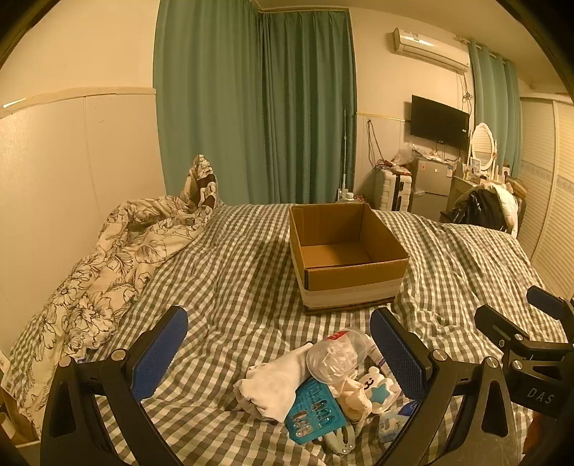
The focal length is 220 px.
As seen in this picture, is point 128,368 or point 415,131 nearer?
point 128,368

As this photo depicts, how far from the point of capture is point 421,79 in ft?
4.075

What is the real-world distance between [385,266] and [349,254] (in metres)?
0.185

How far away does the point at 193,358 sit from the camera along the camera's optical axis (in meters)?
0.277

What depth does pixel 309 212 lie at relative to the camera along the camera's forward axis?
1.629 ft

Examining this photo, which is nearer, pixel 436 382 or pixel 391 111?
pixel 436 382

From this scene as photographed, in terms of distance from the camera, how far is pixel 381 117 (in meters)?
1.542

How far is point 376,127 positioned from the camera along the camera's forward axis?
1.596 metres

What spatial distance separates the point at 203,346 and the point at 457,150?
2359 mm

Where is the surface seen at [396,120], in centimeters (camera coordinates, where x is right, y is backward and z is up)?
(101.8, -151.7, 107.8)

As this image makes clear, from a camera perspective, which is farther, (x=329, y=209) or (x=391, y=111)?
(x=391, y=111)

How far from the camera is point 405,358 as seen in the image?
6.8cm

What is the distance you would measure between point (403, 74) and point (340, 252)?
6.355ft

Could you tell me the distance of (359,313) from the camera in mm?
353

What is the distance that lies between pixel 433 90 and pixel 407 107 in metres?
0.370

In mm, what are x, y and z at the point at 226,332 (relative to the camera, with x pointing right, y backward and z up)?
(-88, -336, -146)

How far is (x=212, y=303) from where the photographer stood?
382 millimetres
